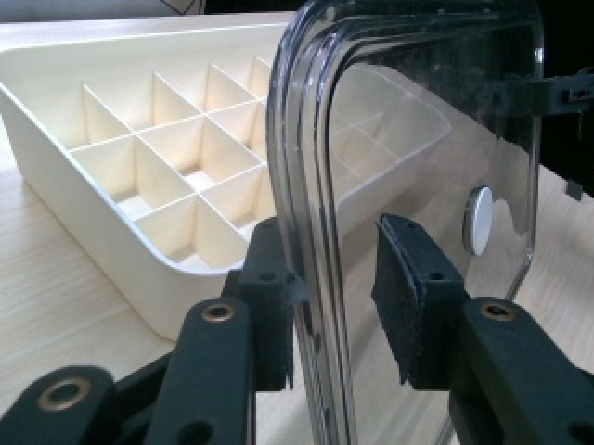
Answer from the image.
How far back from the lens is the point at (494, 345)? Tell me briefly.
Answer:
Close to 6.0 cm.
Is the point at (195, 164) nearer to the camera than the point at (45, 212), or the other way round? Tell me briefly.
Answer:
It looks like the point at (45, 212) is nearer.
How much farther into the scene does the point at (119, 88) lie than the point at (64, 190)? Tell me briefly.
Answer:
Just about 8.4 cm.
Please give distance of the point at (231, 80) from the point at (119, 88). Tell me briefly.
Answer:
Close to 9.2 cm.
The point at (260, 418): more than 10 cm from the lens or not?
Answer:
yes
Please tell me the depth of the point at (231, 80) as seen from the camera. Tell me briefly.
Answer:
I'd estimate 34.8 cm.
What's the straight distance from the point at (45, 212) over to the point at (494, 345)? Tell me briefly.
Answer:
Roughly 27.3 cm.
